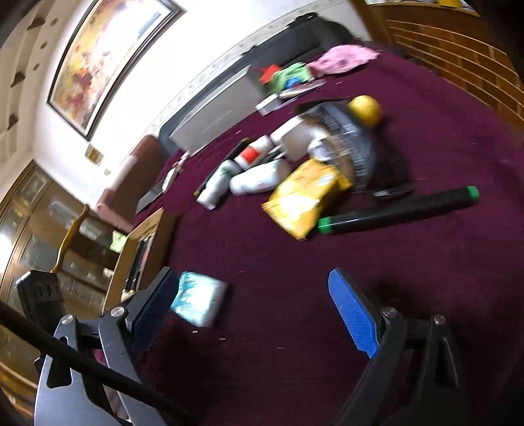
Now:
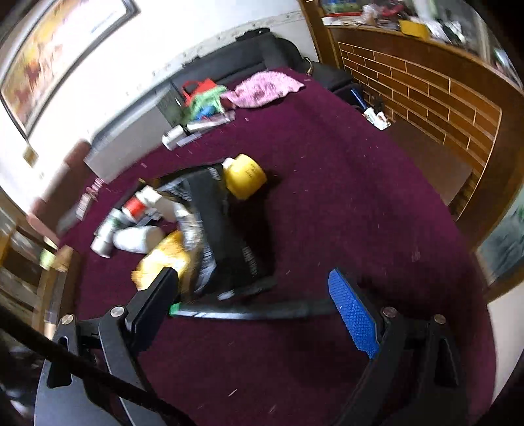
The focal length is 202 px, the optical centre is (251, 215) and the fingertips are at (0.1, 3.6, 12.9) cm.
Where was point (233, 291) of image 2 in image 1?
[387, 190]
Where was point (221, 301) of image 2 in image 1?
[377, 200]
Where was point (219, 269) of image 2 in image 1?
[375, 170]
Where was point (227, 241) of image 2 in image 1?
[378, 148]
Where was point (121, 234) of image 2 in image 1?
[238, 177]
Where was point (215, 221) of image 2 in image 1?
[363, 132]
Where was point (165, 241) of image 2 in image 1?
[298, 170]
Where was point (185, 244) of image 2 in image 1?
[328, 162]
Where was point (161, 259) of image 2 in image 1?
[297, 185]
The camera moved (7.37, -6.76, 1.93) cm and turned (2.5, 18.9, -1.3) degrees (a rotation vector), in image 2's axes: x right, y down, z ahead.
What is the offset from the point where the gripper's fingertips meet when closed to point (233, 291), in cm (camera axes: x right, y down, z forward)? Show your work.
In image 1: (387, 190)
Lens distortion: too large to triangulate
Estimated depth ≈ 14.7 cm
Right of the camera ≈ -1.4 cm
Down from the camera ≈ 5.9 cm
Offset = (right, down, depth) - fingertips = (-1.4, 5.9, 14.7) - (0.1, 3.6, 12.9) = (-1.5, 2.3, 1.8) cm
Between the fingers? no
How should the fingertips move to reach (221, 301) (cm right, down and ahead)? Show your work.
In image 1: (377, 200)
Lens distortion: significant, but it mostly cancels in the depth
With the camera's turn undone = (377, 200) rotated by (-2.5, -18.9, 1.3) degrees = (298, 212)
Parallax in y = 212 - 301 = -89 px
Pixels from centre = 212 - 215 = -3 px
Depth = (focal length * move down - pixels from centre * move ahead) / parallax = (202 * (-6.76) - (-3) * 1.93) / (-89) = (-1365.52 - (-5.79)) / (-89) = -1359.73 / (-89) = 15.3 cm
Right of the camera ≈ -2.5 cm
Down from the camera ≈ 7.0 cm
Offset = (right, down, depth) - fingertips = (-2.5, 7.0, 15.3) - (0.1, 3.6, 12.9) = (-2.6, 3.4, 2.4) cm
Between the fingers? no
